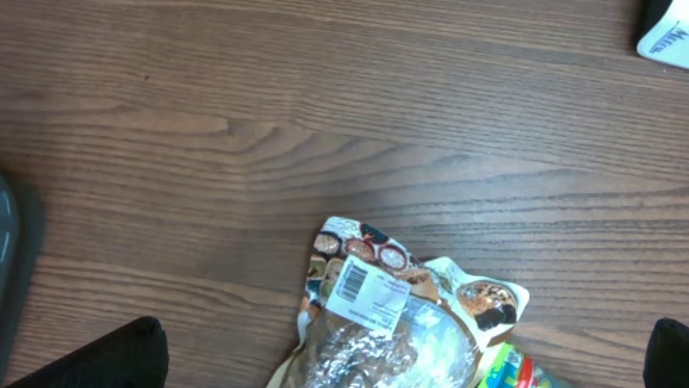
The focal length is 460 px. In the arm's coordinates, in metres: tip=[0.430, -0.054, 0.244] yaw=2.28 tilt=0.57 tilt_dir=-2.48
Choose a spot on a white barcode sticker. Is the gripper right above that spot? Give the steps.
White barcode sticker: at (367, 299)
Going straight down, the gripper lands at: (388, 267)
Gap right in the image ≈ -0.014 m
Gap up in the image ≈ -0.021 m
Image right, in the arm's axes = (cos(yaw), sin(yaw)) = (cos(2.28), sin(2.28)) = (-0.651, 0.759)
Image up, in the arm's axes = (-sin(yaw), cos(yaw)) = (-0.759, -0.651)
Move = gap right × image right + gap up × image up = -0.014 × (-0.651, 0.759) + (-0.021) × (-0.759, -0.651) = (0.025, 0.003) m
Target = tip + move = (0.430, -0.054) + (0.025, 0.003) = (0.455, -0.051) m
Distance to move = √(0.025² + 0.003²) = 0.025 m
Lined up (within 0.02 m)? 0.025 ≥ 0.02, so no
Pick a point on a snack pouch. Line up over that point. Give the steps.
Snack pouch: at (408, 321)
Going straight down, the gripper lands at: (388, 267)
Gap right in the image ≈ 0.013 m
Gap up in the image ≈ -0.035 m
Image right, in the arm's axes = (cos(yaw), sin(yaw)) = (cos(2.28), sin(2.28)) = (-0.651, 0.759)
Image up, in the arm's axes = (-sin(yaw), cos(yaw)) = (-0.759, -0.651)
Move = gap right × image right + gap up × image up = 0.013 × (-0.651, 0.759) + (-0.035) × (-0.759, -0.651) = (0.018, 0.033) m
Target = tip + move = (0.430, -0.054) + (0.018, 0.033) = (0.448, -0.021) m
Distance to move = √(0.018² + 0.033²) = 0.038 m
Lined up to begin with (within 0.02 m)? 0.038 ≥ 0.02, so no
